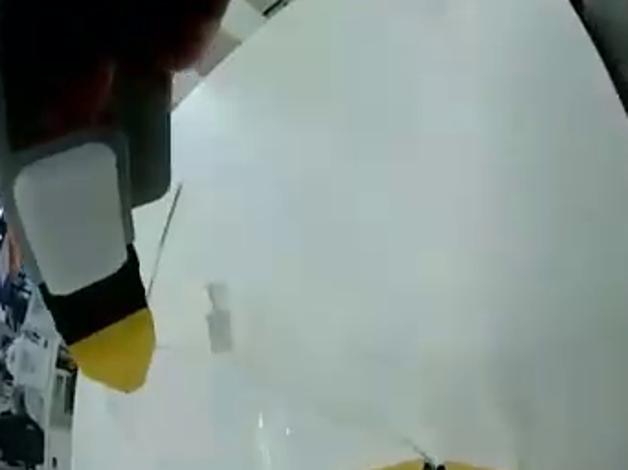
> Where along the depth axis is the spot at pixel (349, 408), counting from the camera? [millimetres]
203
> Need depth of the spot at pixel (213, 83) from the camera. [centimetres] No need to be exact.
87
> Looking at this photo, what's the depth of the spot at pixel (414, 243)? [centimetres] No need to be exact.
22
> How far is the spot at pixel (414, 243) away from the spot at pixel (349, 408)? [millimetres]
102
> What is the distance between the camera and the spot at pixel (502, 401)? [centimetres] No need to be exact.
14
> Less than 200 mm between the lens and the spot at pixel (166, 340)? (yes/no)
No.
